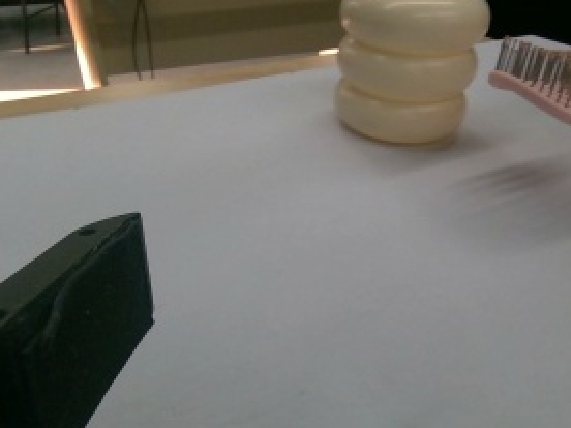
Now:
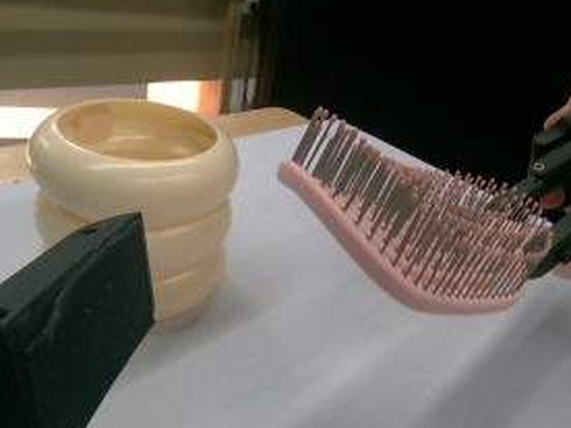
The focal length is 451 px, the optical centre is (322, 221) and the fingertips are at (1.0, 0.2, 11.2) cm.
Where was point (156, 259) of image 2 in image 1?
[420, 87]
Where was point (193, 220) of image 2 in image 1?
[451, 54]
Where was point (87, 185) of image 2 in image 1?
[382, 19]
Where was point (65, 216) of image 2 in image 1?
[361, 48]
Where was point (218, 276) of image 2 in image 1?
[460, 116]
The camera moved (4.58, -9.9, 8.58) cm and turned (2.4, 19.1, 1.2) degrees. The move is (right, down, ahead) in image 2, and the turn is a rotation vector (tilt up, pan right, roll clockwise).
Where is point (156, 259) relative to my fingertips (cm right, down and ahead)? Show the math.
Same point in image 1: (420, 87)
Lens distortion: small
With the camera's turn undone = (420, 87) rotated by (-2.4, -19.1, -1.2) degrees = (265, 109)
Parallax in y = 109 - 259 = -150 px
Pixels from centre = 109 - 221 = -112 px
Depth = (focal length * move down - pixels from centre * move ahead) / parallax = (451 * (-9.9) - (-112) * 8.58) / (-150) = (-4464.9 - (-960.96)) / (-150) = -3503.94 / (-150) = 23.4 cm
Right of the camera = (x - centre x) * depth / focal length = (156 - 322) * 23.4 / 451 = -8.6 cm
Down from the camera = (y - centre y) * depth / focal length = (259 - 221) * 23.4 / 451 = 2.0 cm
Offset = (right, down, depth) - fingertips = (-8.6, 2.0, 23.4) - (1.0, 0.2, 11.2) = (-9.6, 1.8, 12.2) cm
Would closing now pinch that exact spot? no
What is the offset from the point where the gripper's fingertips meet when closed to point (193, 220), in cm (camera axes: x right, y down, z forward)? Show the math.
Same point in image 1: (451, 54)
Lens distortion: small
With the camera's turn undone = (451, 54) rotated by (-2.4, -19.1, -1.2) degrees = (293, 80)
Parallax in y = 80 - 220 = -140 px
Pixels from centre = 80 - 221 = -141 px
Depth = (focal length * move down - pixels from centre * move ahead) / parallax = (451 * (-9.9) - (-141) * 8.58) / (-140) = (-4464.9 - (-1209.78)) / (-140) = -3255.12 / (-140) = 23.3 cm
Right of the camera = (x - centre x) * depth / focal length = (193 - 322) * 23.3 / 451 = -6.7 cm
Down from the camera = (y - centre y) * depth / focal length = (220 - 221) * 23.3 / 451 = -0.1 cm
Offset = (right, down, depth) - fingertips = (-6.7, -0.1, 23.3) - (1.0, 0.2, 11.2) = (-7.7, -0.3, 12.1) cm
Would closing now pinch that exact spot? no
